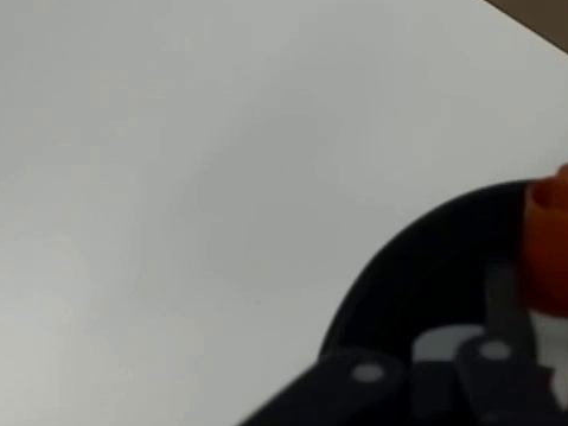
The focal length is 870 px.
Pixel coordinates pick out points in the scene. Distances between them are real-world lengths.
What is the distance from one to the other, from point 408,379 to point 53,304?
0.147 meters

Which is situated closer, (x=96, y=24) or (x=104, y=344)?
(x=104, y=344)

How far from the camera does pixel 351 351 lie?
126 millimetres

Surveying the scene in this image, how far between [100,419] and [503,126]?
0.484 feet

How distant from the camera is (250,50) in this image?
0.276 metres

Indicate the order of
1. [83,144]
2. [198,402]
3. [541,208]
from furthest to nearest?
1. [83,144]
2. [198,402]
3. [541,208]

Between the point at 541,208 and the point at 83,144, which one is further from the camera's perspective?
the point at 83,144

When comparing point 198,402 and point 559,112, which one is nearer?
point 198,402

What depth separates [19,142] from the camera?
26.3cm

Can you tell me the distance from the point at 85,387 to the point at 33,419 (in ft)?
0.049

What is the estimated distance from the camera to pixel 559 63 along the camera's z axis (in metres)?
0.280

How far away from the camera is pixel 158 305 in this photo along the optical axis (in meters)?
0.251

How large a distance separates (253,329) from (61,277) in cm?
5.4

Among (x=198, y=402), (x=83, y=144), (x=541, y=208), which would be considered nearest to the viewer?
(x=541, y=208)

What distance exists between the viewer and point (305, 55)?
0.276 meters

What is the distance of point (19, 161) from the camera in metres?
0.262

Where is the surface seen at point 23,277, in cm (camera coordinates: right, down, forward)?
(-7.0, 1.8, 25.2)

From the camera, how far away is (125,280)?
0.830ft

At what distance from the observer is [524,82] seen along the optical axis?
10.92 inches

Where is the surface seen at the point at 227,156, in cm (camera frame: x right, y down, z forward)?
(-1.6, -1.7, 26.5)

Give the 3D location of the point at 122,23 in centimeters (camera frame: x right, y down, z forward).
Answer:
(-4.8, -5.8, 27.6)

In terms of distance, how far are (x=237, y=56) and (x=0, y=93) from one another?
0.069m

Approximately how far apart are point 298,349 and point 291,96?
0.078 metres
